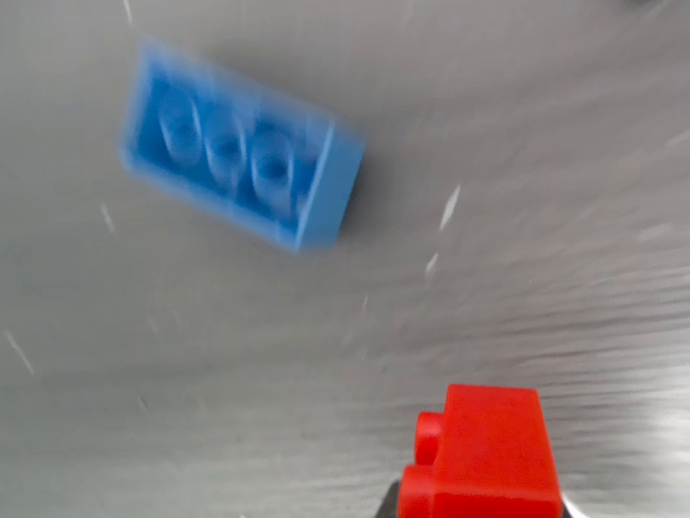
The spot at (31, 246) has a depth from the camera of 209 millimeters.
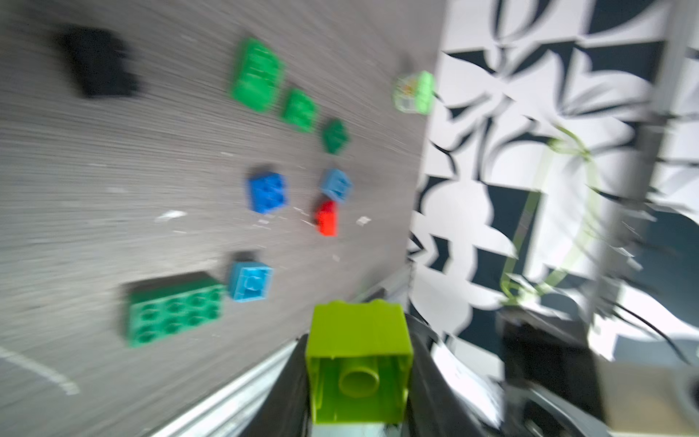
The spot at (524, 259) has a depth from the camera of 632 millimeters.
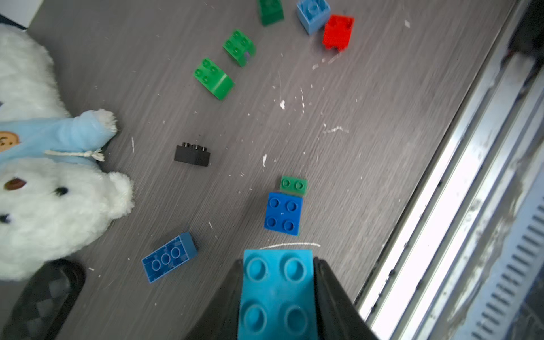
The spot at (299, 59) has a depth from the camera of 260 millimeters.
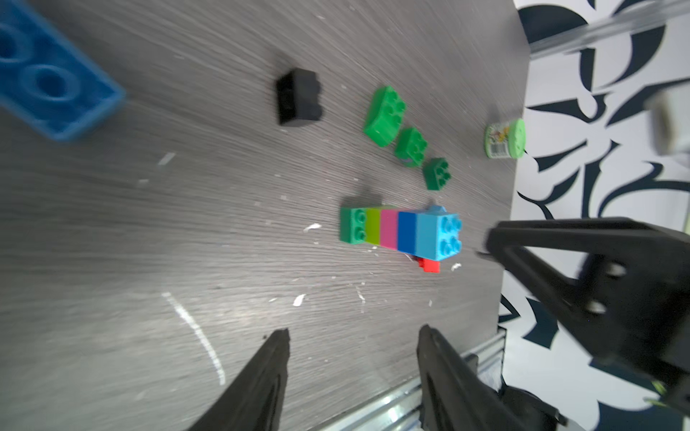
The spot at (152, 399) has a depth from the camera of 145 millimeters.
